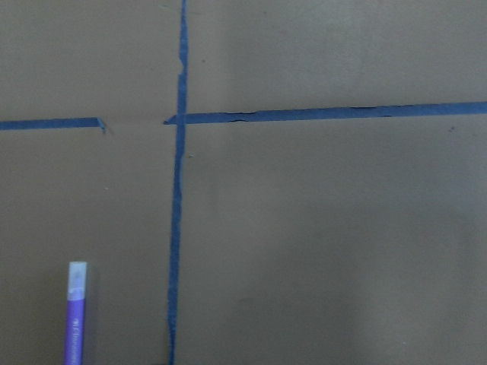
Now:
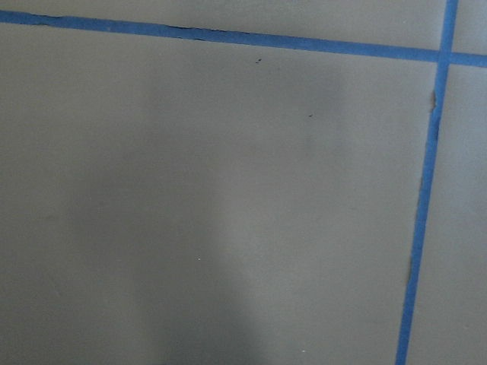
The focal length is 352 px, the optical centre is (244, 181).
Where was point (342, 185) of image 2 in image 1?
out of view
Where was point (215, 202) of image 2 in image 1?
[382, 271]
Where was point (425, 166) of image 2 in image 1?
out of view
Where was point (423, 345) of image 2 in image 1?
out of view
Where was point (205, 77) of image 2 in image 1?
[361, 146]
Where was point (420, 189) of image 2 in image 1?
out of view
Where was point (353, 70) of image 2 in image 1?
out of view
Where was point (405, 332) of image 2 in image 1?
out of view
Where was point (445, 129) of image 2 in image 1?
out of view
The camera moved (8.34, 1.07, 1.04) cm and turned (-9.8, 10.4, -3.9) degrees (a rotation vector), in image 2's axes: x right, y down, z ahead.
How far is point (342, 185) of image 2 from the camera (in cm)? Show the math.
Match in image 1: out of view, so can't triangulate
Depth by eye ≈ 31.8 cm
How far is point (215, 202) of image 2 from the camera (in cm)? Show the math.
Match in image 1: (382, 271)
Lens distortion: small
With the camera's turn undone = (382, 271) rotated by (9.8, -10.4, 3.9) degrees = (306, 212)
Disparity in x = 306 - 215 = 91 px
Pixels from centre = 306 - 244 = 62 px
Depth = (focal length * move right - pixels from centre * move ahead) / disparity = (352 * 8.34 - 62 * 1.04) / 91 = (2935.68 - 64.48) / 91 = 2871.2 / 91 = 31.6 cm
